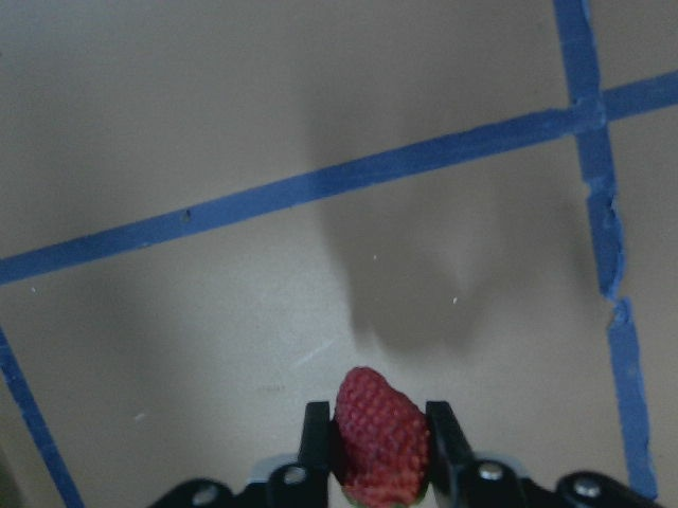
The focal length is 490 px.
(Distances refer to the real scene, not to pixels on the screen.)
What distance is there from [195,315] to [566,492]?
136 mm

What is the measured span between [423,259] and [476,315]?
28 millimetres

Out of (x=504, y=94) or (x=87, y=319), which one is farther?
(x=87, y=319)

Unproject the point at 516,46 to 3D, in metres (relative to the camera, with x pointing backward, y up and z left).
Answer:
(-0.149, 0.064, -0.053)

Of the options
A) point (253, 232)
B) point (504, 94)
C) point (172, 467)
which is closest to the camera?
point (504, 94)

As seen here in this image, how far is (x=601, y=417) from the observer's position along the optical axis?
179 mm

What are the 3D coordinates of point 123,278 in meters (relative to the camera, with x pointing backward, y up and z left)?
(-0.187, -0.009, 0.083)

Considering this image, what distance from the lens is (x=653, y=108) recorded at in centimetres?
14.9

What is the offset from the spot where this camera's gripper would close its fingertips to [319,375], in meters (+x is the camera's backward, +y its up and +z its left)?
(-0.027, 0.012, 0.020)

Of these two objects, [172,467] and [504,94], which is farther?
[172,467]

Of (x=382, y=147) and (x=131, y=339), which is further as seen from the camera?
(x=131, y=339)

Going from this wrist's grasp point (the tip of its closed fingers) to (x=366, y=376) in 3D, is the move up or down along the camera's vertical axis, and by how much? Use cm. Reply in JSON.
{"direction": "up", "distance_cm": 2.0}

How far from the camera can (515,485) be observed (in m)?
0.11

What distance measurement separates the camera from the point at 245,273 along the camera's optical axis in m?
0.18

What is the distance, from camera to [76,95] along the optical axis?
0.558 feet

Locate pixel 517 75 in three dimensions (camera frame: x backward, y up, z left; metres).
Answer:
(-0.151, 0.056, -0.055)

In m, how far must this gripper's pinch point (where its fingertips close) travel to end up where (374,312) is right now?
0.04

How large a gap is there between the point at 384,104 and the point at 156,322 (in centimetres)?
11.8

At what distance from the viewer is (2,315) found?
199mm

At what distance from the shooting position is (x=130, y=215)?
7.07 inches

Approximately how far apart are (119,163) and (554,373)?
173 mm

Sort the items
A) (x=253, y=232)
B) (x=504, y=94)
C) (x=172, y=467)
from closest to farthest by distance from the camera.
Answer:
(x=504, y=94) < (x=253, y=232) < (x=172, y=467)

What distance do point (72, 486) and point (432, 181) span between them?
0.673 ft

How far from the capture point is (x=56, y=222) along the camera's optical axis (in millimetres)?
184

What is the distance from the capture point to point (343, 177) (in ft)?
0.55

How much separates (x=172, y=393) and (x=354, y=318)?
82mm

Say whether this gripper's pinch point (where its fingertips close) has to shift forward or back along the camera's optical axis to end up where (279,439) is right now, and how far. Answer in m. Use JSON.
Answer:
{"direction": "forward", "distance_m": 0.038}
